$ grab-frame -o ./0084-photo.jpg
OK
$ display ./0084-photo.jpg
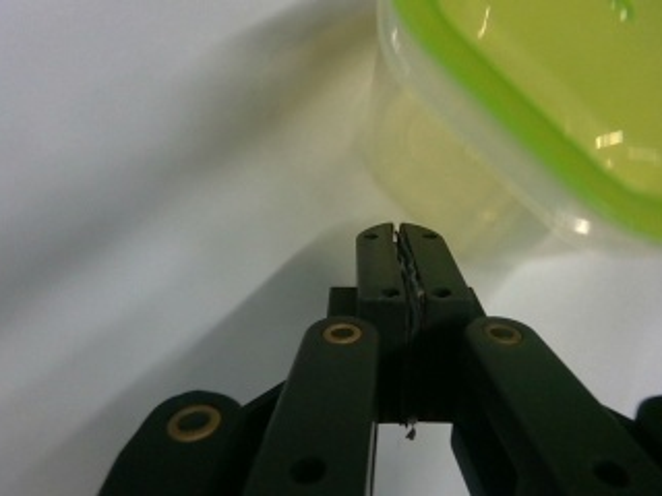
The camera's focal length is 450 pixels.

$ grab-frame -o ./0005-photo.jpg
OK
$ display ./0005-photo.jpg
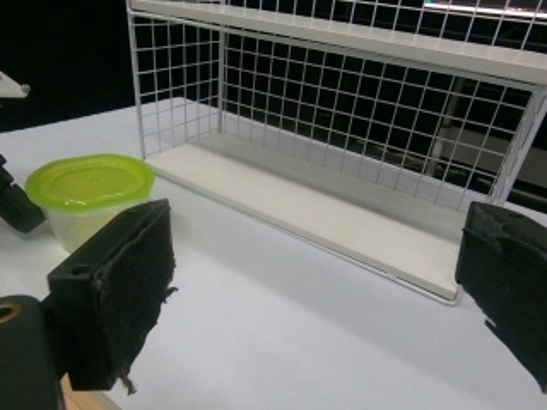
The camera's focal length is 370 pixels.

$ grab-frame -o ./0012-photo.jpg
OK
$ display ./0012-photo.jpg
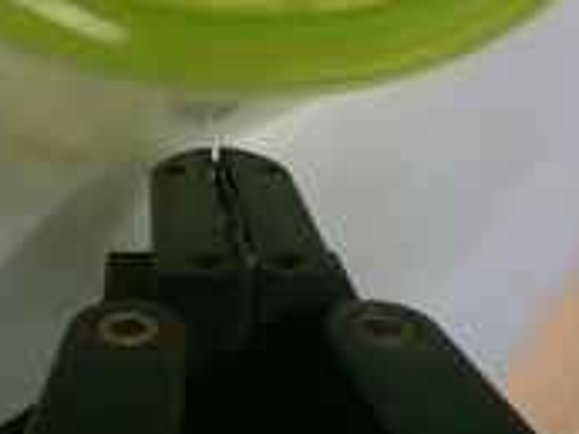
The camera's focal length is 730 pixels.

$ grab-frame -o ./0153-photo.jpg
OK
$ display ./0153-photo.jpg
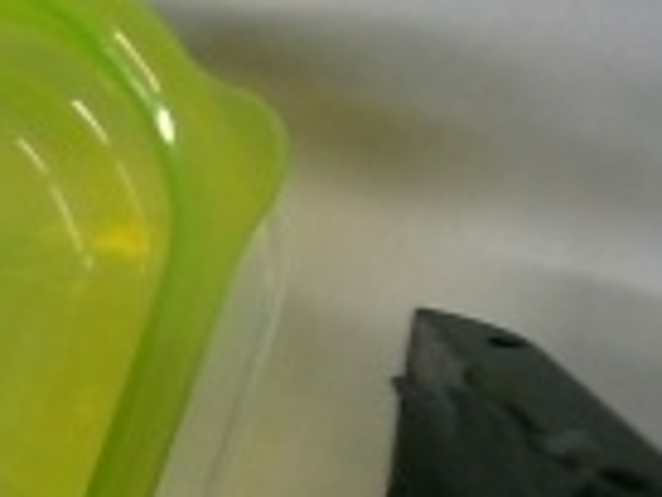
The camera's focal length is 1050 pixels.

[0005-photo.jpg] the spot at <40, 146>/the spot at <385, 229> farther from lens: spot at <40, 146>
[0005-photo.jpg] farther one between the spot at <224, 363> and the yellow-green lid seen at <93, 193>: yellow-green lid seen at <93, 193>
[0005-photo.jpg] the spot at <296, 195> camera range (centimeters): 43.7
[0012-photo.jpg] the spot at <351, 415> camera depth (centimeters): 6.9
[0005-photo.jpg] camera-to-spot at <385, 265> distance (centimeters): 34.1
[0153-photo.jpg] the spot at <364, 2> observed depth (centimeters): 18.1
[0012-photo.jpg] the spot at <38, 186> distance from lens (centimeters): 9.6
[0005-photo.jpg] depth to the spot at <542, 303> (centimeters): 6.7
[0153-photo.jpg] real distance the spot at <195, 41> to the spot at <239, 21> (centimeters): 0.9
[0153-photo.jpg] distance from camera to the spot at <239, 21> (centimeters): 18.9
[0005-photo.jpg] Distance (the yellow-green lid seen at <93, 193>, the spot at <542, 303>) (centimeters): 34.3
